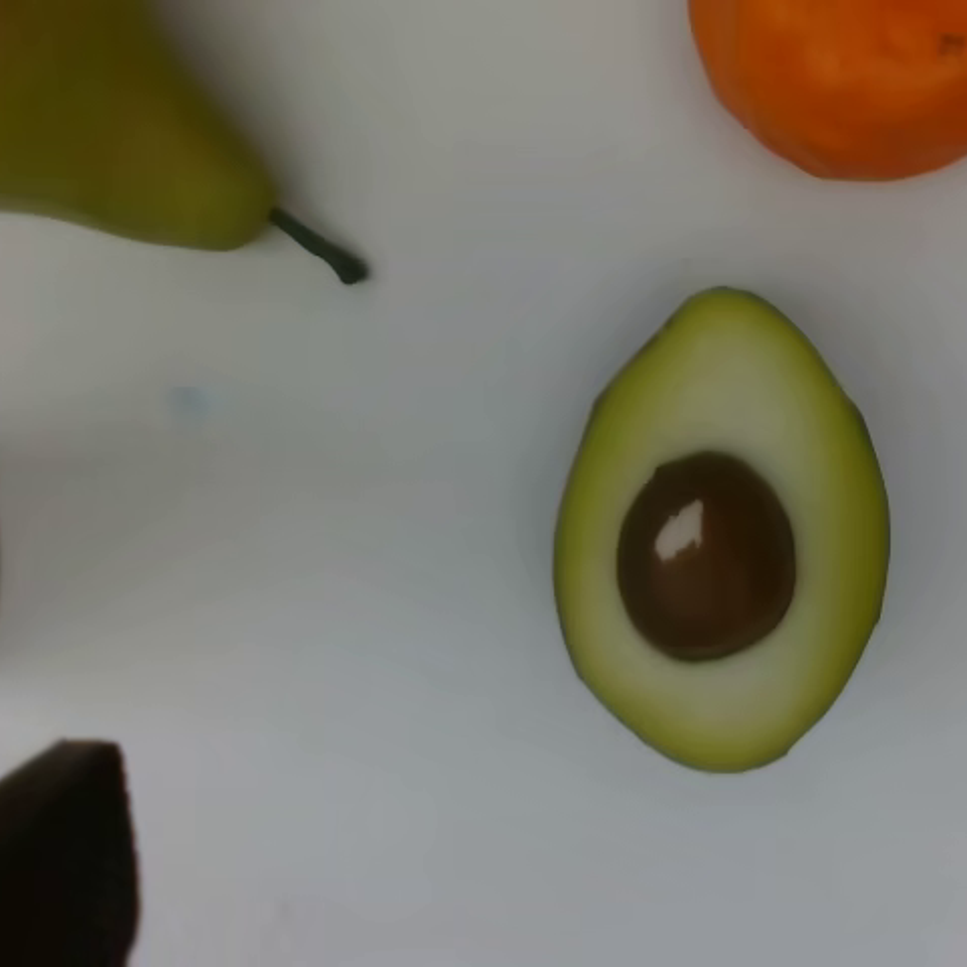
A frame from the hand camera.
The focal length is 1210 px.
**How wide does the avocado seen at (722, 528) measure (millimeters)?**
77 millimeters

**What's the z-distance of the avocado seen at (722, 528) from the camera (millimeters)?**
227 millimeters

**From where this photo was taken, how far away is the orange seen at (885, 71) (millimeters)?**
221 millimeters

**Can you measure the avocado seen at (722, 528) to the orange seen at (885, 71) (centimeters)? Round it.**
9 centimeters

